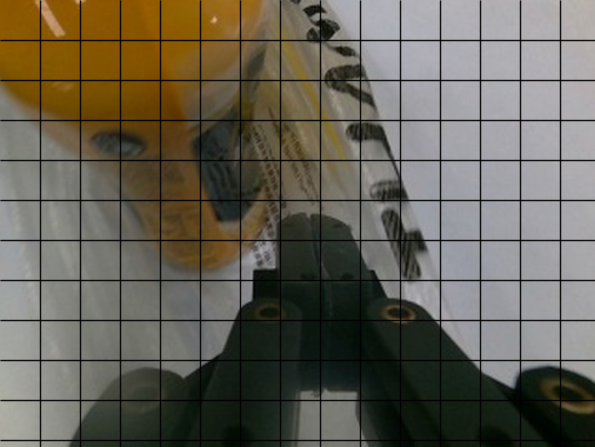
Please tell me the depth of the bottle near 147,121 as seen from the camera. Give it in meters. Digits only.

0.073

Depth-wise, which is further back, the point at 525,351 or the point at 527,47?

point at 527,47

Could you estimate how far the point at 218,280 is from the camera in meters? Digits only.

0.180

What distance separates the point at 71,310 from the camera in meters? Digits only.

0.173

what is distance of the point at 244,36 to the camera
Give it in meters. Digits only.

0.075

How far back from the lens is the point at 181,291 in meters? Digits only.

0.176

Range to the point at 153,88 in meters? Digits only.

0.068

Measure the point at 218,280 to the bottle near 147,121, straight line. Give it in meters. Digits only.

0.116

